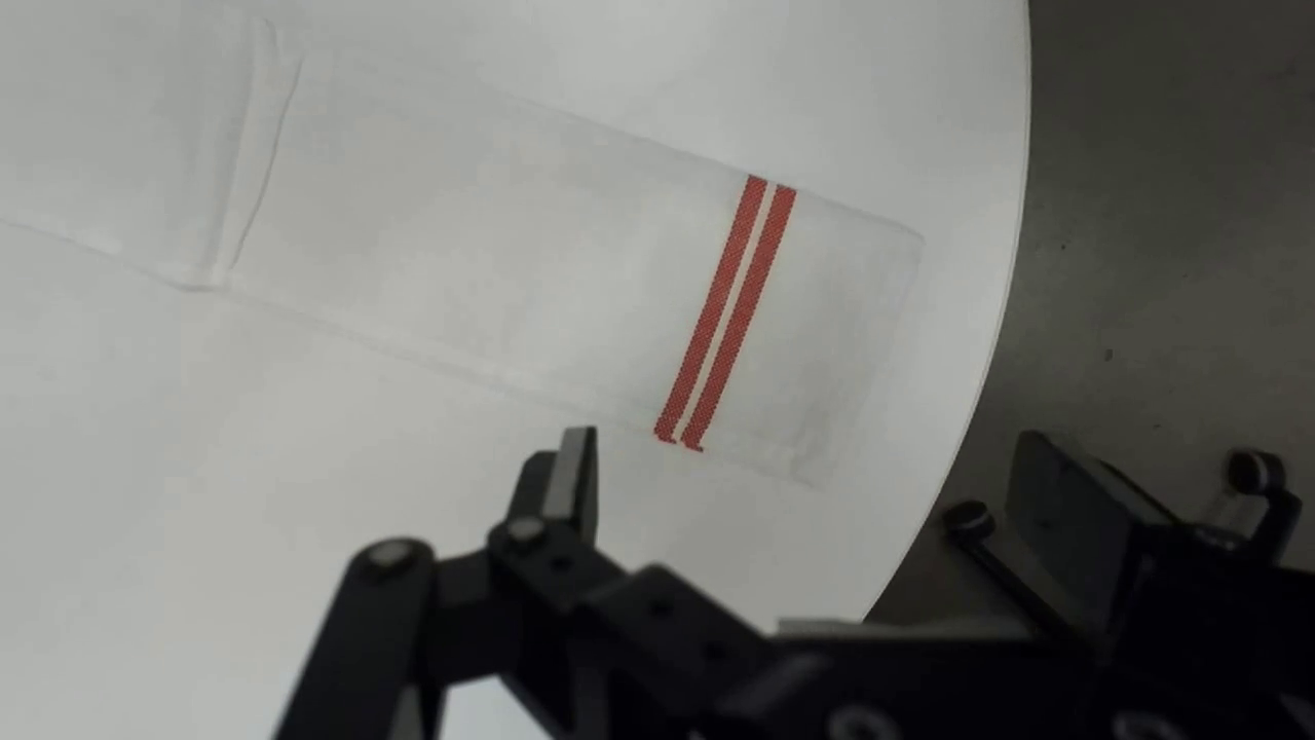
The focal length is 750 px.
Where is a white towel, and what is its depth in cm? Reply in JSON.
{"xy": [600, 273], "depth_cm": 38.0}
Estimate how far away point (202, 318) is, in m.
0.403
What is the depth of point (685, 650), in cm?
8.4
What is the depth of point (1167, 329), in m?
1.133
